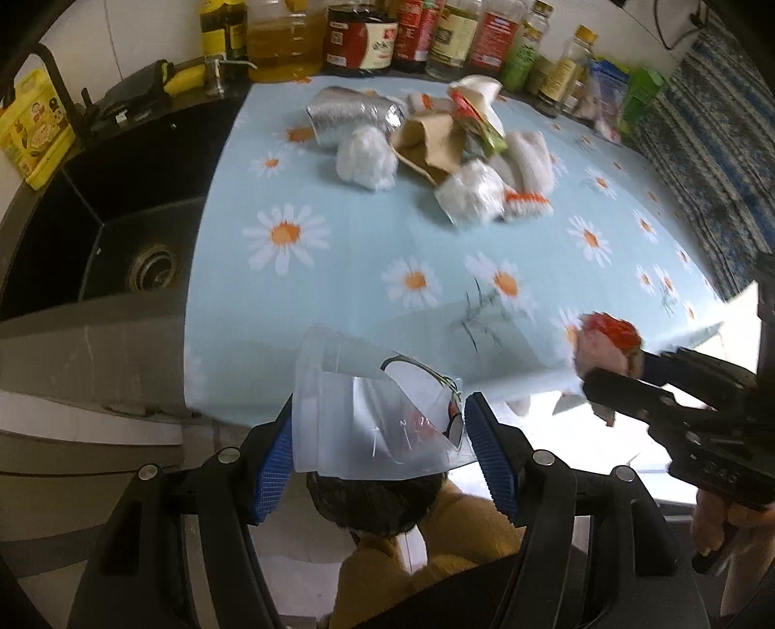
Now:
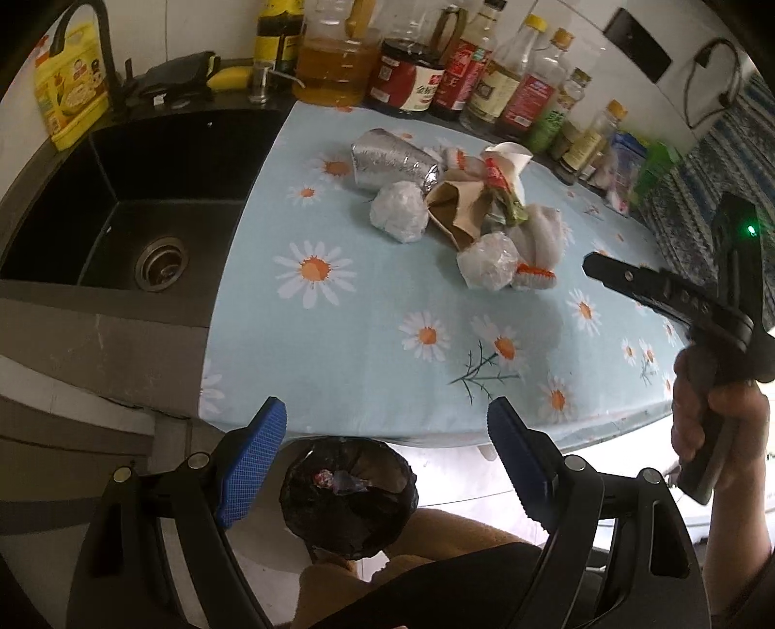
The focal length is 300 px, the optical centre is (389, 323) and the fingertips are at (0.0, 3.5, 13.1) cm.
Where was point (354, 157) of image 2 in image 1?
[311, 118]
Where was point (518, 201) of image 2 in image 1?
[493, 129]
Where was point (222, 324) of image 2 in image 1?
[198, 307]
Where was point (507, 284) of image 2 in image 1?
[497, 216]
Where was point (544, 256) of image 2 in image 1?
[532, 181]
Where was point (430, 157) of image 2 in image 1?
[391, 102]
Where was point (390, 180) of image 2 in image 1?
[350, 130]
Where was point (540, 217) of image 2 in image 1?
[521, 143]
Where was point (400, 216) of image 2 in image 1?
[364, 162]
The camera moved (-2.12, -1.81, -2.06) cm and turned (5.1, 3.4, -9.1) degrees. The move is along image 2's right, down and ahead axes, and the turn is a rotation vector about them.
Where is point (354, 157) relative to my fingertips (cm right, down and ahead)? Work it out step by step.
In image 1: (311, 118)
Lens distortion: too large to triangulate
Depth ≈ 24.4 cm
Right of the camera ≈ -3.2 cm
Down from the camera ≈ -15.3 cm
Offset = (right, down, depth) - fingertips = (-3.2, -15.3, 24.4) - (0.0, 3.5, 13.1) = (-3.2, -18.8, 11.3) cm
Between the fingers? no
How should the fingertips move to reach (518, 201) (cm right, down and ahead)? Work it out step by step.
In image 1: (493, 129)
Lens distortion: too large to triangulate
Depth ≈ 24.6 cm
Right of the camera ≈ 12.1 cm
Down from the camera ≈ -11.5 cm
Offset = (right, down, depth) - fingertips = (12.1, -11.5, 24.6) - (0.0, 3.5, 13.1) = (12.1, -15.0, 11.5) cm
Between the fingers? no
